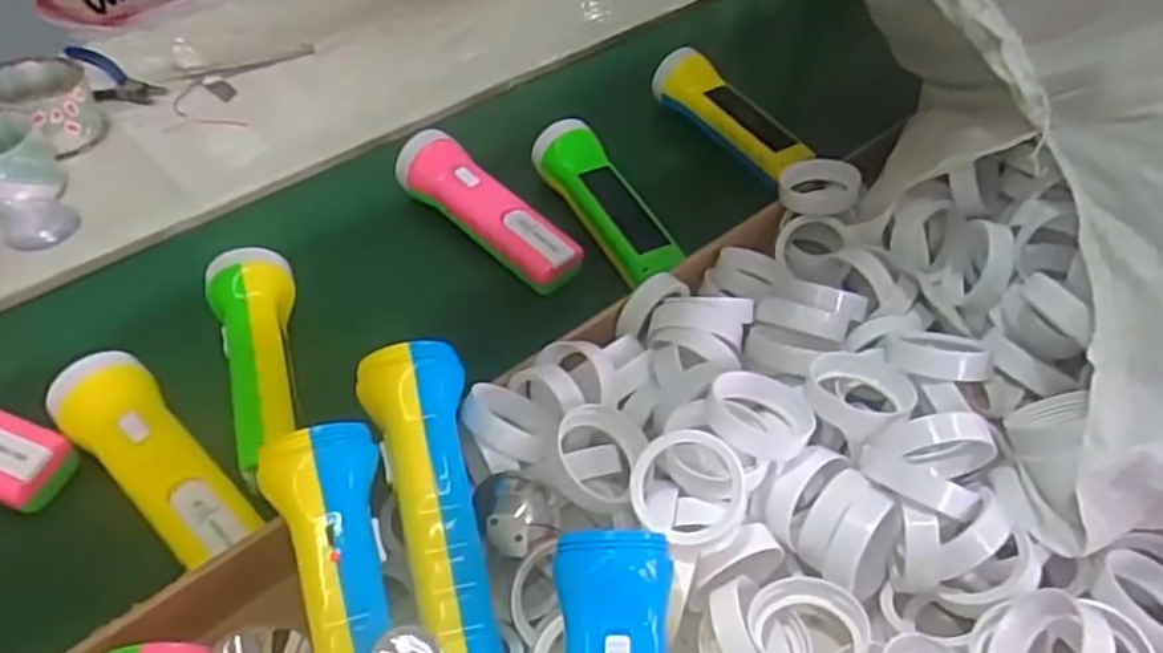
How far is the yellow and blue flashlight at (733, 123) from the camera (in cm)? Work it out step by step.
Edges: (662, 60), (785, 167)
Actual span: about 13.7 cm
Apparent span = sqrt((785 - 662)^2 + (167 - 60)^2) = 163 px
Focal length: about 800 px
Depth = focal length * actual span / apparent span = 800 * 13.7 / 163 = 67.2 cm
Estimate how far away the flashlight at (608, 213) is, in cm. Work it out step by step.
Edges: (547, 127), (656, 274)
Actual span: about 13.6 cm
Apparent span = sqrt((656 - 547)^2 + (274 - 127)^2) = 183 px
Depth = focal length * actual span / apparent span = 800 * 13.6 / 183 = 59.5 cm
